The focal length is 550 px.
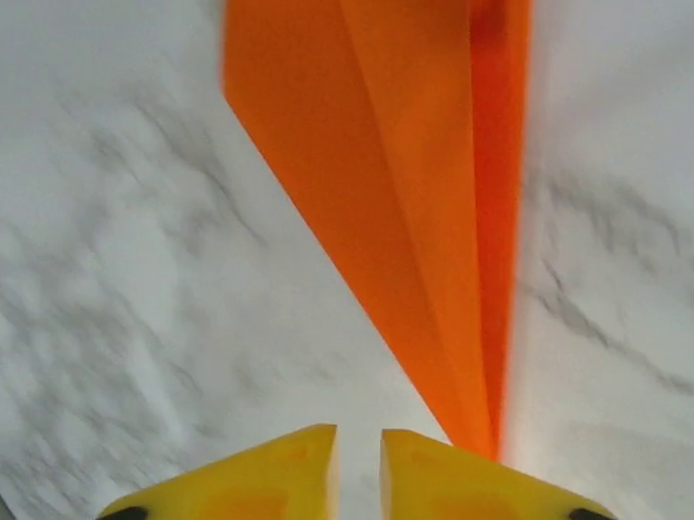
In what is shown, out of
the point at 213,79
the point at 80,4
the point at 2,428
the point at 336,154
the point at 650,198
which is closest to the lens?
the point at 650,198

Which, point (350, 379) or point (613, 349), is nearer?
point (613, 349)

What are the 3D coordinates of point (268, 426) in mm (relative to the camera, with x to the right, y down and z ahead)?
(-24, 50, 166)

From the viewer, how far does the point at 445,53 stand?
0.385ft

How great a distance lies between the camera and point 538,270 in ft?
0.362

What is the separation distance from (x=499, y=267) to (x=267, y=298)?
0.242 feet

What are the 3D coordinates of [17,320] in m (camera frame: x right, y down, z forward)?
(-0.170, 0.031, 0.282)

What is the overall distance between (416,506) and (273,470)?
20mm

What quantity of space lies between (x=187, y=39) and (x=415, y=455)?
154 millimetres

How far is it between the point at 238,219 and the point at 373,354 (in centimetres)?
6.1

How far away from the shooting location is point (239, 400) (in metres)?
0.174

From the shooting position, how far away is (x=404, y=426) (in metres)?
0.135

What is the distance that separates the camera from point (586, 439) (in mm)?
107

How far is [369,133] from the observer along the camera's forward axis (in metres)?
0.132

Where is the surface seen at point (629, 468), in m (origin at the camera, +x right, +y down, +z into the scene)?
(0.054, 0.039, 0.102)

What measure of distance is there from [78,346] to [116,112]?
0.343ft

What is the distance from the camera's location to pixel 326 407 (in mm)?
150

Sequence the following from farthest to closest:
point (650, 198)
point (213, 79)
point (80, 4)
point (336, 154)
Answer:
1. point (80, 4)
2. point (213, 79)
3. point (336, 154)
4. point (650, 198)

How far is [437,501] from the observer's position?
0.224 ft

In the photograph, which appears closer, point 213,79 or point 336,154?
point 336,154

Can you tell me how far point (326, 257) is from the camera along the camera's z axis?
0.146 metres

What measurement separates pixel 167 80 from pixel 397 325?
119 mm
